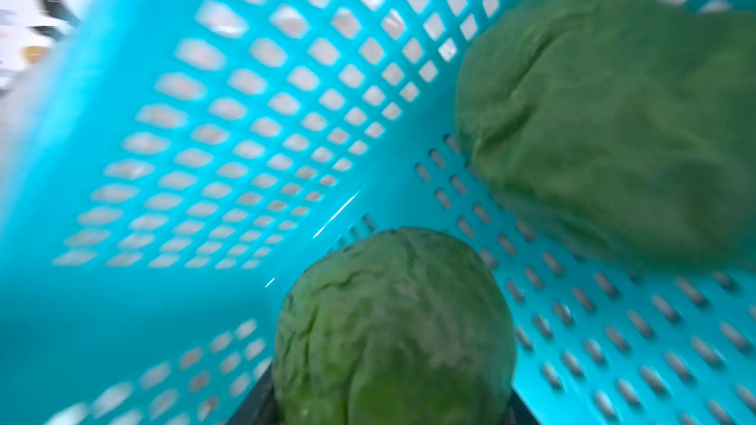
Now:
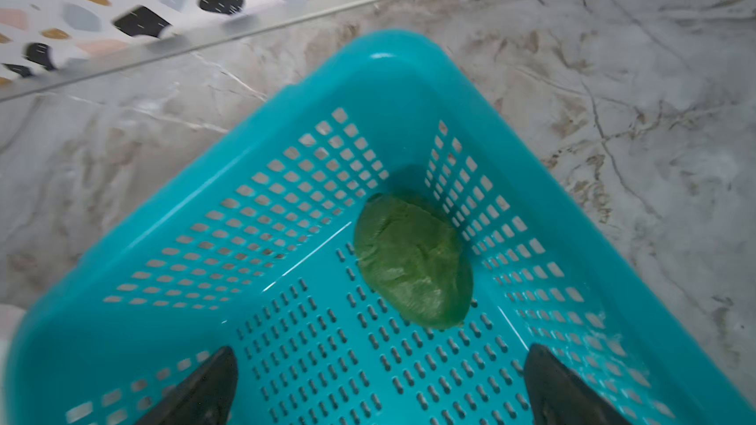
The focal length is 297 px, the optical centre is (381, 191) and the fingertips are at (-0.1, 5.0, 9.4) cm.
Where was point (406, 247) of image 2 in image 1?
[610, 80]
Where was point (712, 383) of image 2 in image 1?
out of view
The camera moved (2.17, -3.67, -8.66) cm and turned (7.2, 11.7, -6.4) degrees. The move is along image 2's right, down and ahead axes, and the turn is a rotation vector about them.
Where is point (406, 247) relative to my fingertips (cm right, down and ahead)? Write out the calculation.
Match in image 1: (610, 80)
Lens distortion: small
With the camera's turn undone = (610, 80) rotated by (-7.2, -11.7, 6.4) degrees = (527, 150)
Shift in x = 527 − 406 = 121 px
Pixels from centre = 527 − 381 = 146 px
Depth = (focal length × move right − pixels from centre × move ahead) / shift = (297 × 2.17 − 146 × (-8.66)) / 121 = (644.49 − (-1264.36)) / 121 = 1908.85 / 121 = 15.8 cm
Right of the camera ≈ 1.3 cm
Down from the camera ≈ 2.8 cm
From the fingertips = (right, down, depth) − fingertips = (1.3, 2.8, 15.8) − (-0.1, 5.0, 9.4) = (1.4, -2.2, 6.4) cm
Would the fingertips close on that exact spot? no
